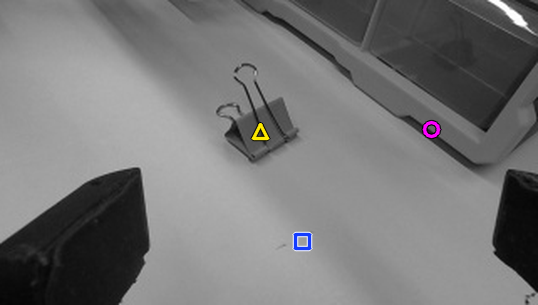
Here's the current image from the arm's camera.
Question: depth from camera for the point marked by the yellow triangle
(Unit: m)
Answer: 0.228 m.

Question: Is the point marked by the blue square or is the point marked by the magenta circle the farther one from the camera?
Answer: The point marked by the magenta circle.

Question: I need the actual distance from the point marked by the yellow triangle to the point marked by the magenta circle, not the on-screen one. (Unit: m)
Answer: 0.127 m.

